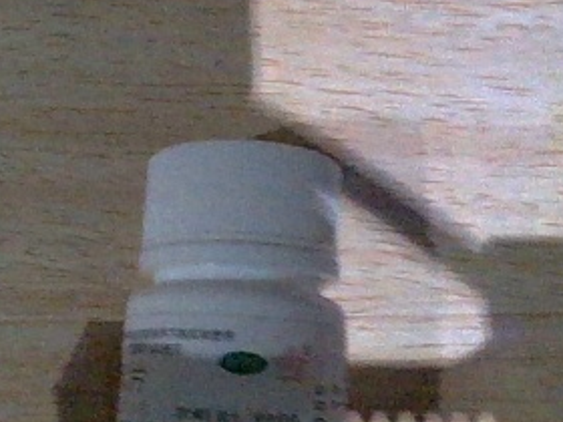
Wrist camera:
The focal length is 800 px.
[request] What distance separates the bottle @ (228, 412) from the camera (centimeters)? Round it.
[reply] About 9 centimeters from the camera.
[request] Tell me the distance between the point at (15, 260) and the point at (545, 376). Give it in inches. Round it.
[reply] 3 inches or so.
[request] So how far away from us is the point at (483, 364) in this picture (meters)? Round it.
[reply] Looks like 0.12 meters.
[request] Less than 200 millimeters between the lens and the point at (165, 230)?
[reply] Yes.
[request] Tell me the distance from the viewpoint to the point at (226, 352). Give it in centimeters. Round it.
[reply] The depth is 9 centimeters.
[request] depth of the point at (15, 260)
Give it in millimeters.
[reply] It's roughly 123 millimeters from the lens.
